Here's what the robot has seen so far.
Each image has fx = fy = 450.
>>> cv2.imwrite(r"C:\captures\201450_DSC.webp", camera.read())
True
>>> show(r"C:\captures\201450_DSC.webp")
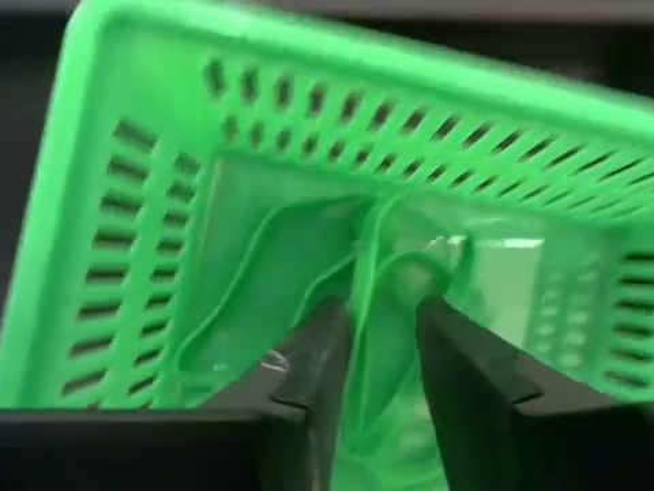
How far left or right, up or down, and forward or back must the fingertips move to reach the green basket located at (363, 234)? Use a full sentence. To touch the green basket located at (363, 234), the robot must shift its gripper 0.006 m left, 0.012 m up and 0.031 m forward.
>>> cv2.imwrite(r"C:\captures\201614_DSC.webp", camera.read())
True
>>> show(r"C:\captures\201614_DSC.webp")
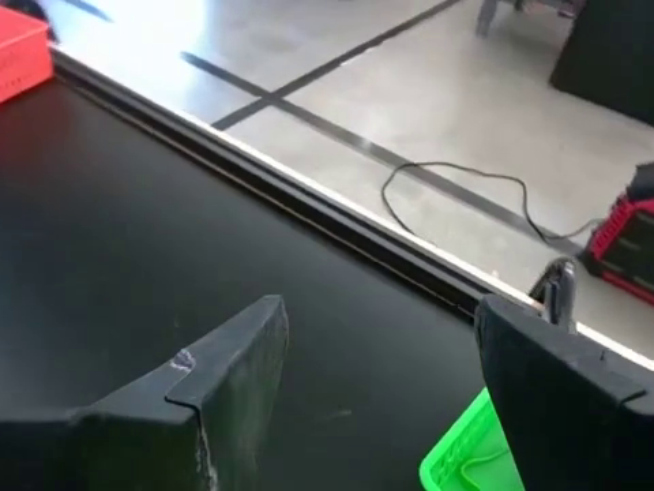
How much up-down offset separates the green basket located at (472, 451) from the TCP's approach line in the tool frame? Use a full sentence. In the wrist camera image, the vertical offset of the green basket located at (472, 451) from the gripper's pointing line is 0.149 m down.
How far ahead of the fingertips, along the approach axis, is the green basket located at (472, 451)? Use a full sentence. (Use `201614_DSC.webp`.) The forward distance from the fingertips along the gripper's pointing direction to the green basket located at (472, 451) is 0.106 m.
